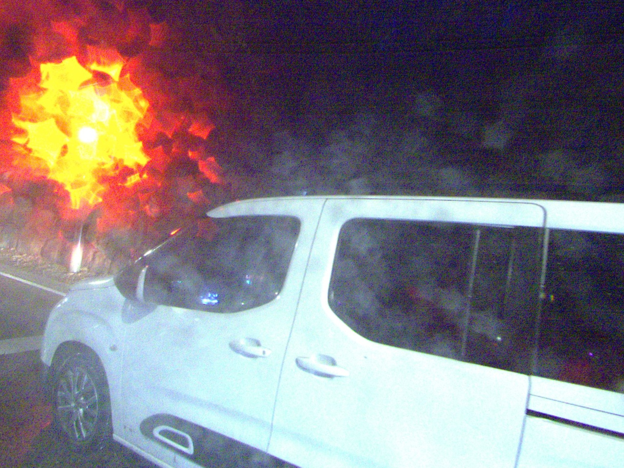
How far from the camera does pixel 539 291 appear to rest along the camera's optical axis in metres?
1.35

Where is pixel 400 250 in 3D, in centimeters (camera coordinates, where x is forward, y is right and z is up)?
(164, 37, -7)

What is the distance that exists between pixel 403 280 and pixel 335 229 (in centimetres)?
37

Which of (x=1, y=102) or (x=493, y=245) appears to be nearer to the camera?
(x=493, y=245)

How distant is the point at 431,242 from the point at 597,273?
550 mm

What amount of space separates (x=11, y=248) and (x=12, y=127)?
13.4 m

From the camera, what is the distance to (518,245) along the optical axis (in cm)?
142

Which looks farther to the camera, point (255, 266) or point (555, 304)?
point (255, 266)

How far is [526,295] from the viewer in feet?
4.41

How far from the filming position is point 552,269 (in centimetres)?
133

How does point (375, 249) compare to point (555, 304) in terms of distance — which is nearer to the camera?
point (555, 304)

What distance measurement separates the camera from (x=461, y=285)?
1.47m

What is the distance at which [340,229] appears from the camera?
5.71 ft

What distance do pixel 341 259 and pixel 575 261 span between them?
2.82 feet

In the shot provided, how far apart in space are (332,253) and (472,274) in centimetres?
59

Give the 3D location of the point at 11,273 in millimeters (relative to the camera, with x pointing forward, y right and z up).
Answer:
(8260, -6573, -850)

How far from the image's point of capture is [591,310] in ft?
4.06

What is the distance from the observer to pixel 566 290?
130cm

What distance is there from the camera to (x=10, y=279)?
7.91 metres

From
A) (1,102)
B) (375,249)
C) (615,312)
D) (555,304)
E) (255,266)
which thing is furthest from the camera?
(1,102)

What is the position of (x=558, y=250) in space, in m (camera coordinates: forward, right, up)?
(1.36, 0.86, -0.06)

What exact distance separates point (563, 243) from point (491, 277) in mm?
259

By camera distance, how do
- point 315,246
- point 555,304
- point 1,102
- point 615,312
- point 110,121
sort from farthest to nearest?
point 1,102
point 110,121
point 315,246
point 555,304
point 615,312
